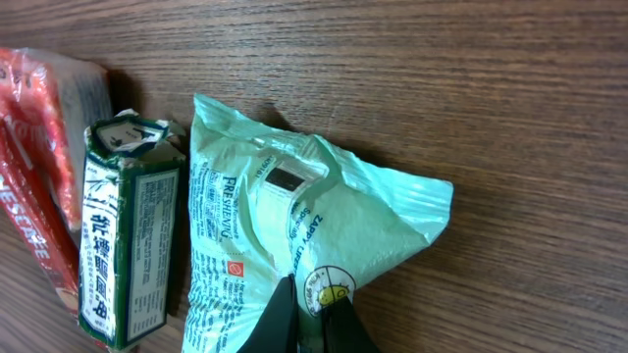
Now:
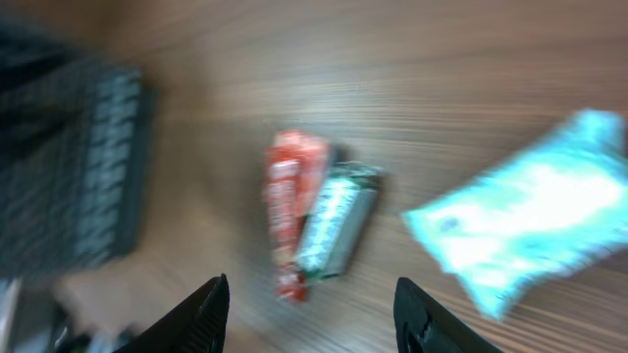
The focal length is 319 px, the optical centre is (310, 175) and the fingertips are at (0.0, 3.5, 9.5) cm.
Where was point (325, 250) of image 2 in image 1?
[106, 300]
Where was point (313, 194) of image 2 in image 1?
[73, 190]
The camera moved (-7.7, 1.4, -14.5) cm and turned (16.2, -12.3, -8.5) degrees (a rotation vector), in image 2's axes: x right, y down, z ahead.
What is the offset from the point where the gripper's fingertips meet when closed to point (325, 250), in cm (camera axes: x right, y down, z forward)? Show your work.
In image 1: (106, 300)
Lens distortion: small
Corrected for the turn = (106, 300) rotated by (-16.2, 12.3, 8.5) degrees = (148, 367)
Shift in x = 148 − 325 = -177 px
Pixels from centre = 148 − 310 = -162 px
Depth = (focal length × move right − pixels from centre × move ahead) ÷ shift = (319 × (-7.7) − (-162) × (-14.5)) ÷ (-177) = (-2456.3 − 2349) ÷ (-177) = -4805.3 ÷ (-177) = 27.1 cm
Right of the camera = (x − centre x) × depth ÷ focal length = (325 − 310) × 27.1 ÷ 319 = 1.3 cm
Down from the camera = (y − centre y) × depth ÷ focal length = (250 − 175) × 27.1 ÷ 319 = 6.4 cm
From the fingertips = (right, down, depth) − fingertips = (1.3, 6.4, 27.1) − (0.0, 3.5, 9.5) = (1.3, 2.9, 17.6) cm
Between the fingers? no
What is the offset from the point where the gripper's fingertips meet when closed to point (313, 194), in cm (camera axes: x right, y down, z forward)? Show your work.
In image 1: (73, 190)
Lens distortion: small
Corrected for the turn = (73, 190) rotated by (-16.2, 12.3, 8.5) degrees = (154, 248)
Shift in x = 154 − 313 = -159 px
Pixels from centre = 154 − 310 = -156 px
Depth = (focal length × move right − pixels from centre × move ahead) ÷ shift = (319 × (-7.7) − (-156) × (-14.5)) ÷ (-159) = (-2456.3 − 2262) ÷ (-159) = -4718.3 ÷ (-159) = 29.7 cm
Right of the camera = (x − centre x) × depth ÷ focal length = (313 − 310) × 29.7 ÷ 319 = 0.3 cm
Down from the camera = (y − centre y) × depth ÷ focal length = (194 − 175) × 29.7 ÷ 319 = 1.8 cm
From the fingertips = (right, down, depth) − fingertips = (0.3, 1.8, 29.7) − (0.0, 3.5, 9.5) = (0.3, -1.7, 20.2) cm
Between the fingers? no
